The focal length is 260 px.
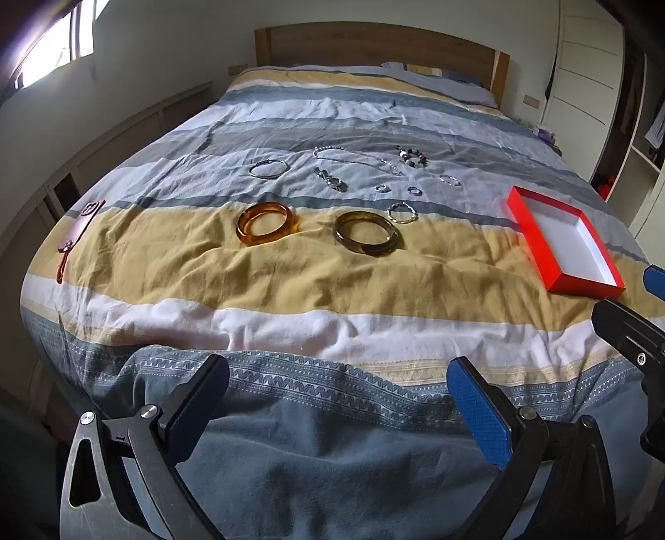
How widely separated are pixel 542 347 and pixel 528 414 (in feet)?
0.711

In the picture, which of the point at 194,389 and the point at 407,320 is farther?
the point at 407,320

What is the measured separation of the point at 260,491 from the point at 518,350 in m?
0.257

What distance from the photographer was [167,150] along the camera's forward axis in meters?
0.516

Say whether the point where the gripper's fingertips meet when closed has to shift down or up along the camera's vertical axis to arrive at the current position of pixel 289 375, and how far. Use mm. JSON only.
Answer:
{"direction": "down", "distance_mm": 32}

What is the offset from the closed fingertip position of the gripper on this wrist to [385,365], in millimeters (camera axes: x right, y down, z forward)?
(37, 30, 61)

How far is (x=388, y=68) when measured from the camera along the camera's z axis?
1.260 metres

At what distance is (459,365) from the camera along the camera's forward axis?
0.317 feet

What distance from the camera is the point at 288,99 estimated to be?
843mm

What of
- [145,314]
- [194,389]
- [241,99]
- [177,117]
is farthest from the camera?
[177,117]

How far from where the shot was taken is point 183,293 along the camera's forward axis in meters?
0.235

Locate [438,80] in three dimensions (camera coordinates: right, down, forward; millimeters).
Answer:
(634, -1282, 1151)

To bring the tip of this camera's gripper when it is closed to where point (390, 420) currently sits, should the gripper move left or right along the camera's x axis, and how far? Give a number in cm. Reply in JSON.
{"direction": "right", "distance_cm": 3.9}

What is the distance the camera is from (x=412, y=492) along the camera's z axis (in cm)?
12.5

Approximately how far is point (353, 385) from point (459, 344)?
0.329 feet

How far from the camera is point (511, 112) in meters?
1.381

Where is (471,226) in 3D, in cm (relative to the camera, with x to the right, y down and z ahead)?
(18.9, -8.1, 32.1)

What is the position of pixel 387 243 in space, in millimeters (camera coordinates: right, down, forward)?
(56, -44, 281)

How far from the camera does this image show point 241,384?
6.65 inches

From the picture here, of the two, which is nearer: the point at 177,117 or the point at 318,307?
the point at 318,307

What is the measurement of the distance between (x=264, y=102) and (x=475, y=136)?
2.651 feet

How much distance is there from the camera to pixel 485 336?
0.213 m

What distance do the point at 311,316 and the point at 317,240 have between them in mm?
97

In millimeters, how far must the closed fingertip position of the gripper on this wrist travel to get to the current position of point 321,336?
86

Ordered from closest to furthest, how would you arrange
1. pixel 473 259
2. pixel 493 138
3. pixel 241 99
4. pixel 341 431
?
pixel 341 431 < pixel 473 259 < pixel 493 138 < pixel 241 99

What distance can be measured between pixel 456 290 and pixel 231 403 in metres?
0.230

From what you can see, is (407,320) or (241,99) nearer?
(407,320)
